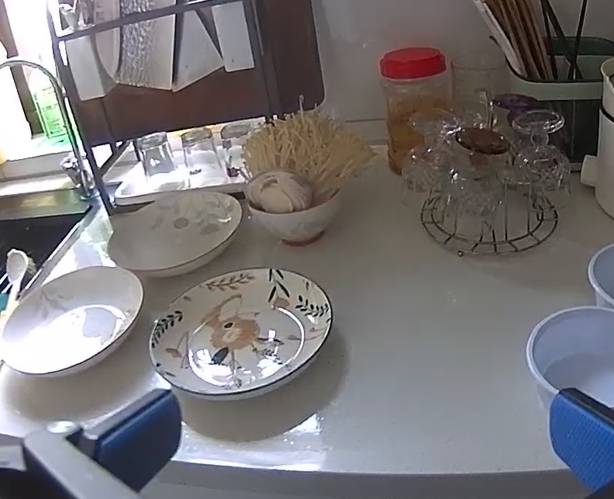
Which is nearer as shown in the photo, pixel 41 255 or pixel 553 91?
pixel 553 91

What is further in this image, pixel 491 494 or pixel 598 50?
pixel 598 50

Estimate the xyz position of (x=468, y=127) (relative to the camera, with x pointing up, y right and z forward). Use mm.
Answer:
(133, 174, 597)

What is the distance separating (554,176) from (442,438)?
340mm

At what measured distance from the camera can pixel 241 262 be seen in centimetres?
69.6

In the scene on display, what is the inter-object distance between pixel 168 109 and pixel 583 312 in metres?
0.647

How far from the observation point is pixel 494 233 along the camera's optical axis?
2.109ft

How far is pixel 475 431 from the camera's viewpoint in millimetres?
436

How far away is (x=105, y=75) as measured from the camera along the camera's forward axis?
0.750m

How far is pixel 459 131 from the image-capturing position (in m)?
0.589

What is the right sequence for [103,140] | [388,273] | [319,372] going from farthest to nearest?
1. [103,140]
2. [388,273]
3. [319,372]

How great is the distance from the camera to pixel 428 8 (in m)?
0.765

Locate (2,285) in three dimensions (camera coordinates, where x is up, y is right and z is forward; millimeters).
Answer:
(-63, -546, 921)

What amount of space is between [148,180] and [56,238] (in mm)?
202

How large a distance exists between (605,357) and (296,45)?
577 millimetres

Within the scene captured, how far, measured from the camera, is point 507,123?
63.2cm

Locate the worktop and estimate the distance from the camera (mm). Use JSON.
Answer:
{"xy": [436, 320], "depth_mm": 557}

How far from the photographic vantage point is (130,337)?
23.93 inches
